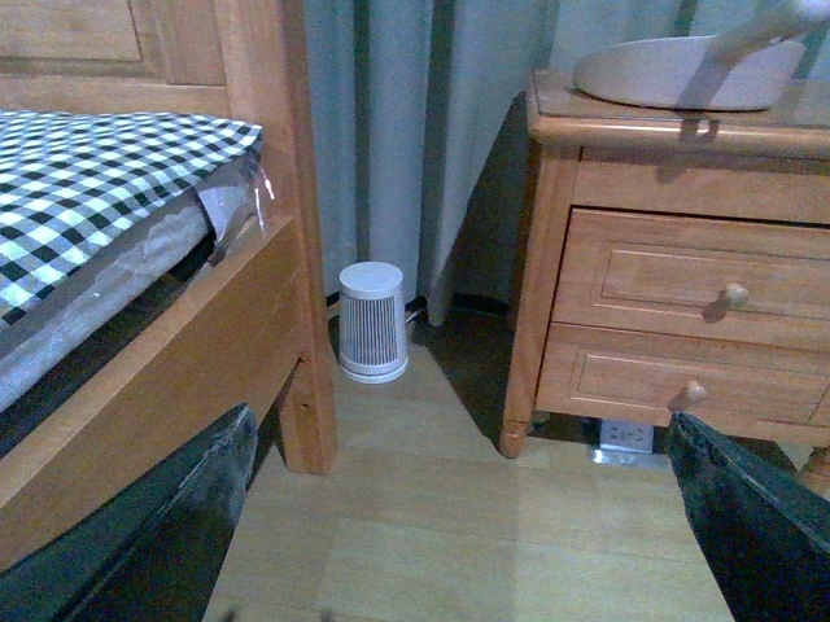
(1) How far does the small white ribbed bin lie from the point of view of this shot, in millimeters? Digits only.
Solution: 877
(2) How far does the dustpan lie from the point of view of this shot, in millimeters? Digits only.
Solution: 496
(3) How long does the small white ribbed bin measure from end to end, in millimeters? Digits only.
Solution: 215
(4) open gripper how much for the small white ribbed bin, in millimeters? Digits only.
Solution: 118
